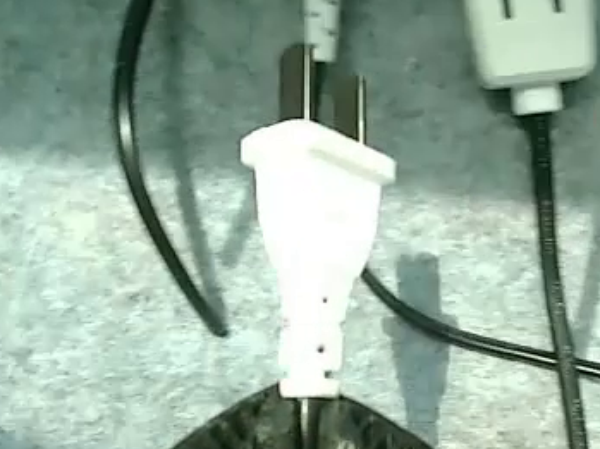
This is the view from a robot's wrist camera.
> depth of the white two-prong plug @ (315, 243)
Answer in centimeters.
12.5 cm
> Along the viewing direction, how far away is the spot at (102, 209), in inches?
8.7 in
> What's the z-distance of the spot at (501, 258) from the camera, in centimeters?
20.9 cm
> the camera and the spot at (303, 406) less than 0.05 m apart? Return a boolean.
false
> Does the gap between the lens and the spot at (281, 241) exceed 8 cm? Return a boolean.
true
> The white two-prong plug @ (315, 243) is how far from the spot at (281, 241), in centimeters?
0.6 cm
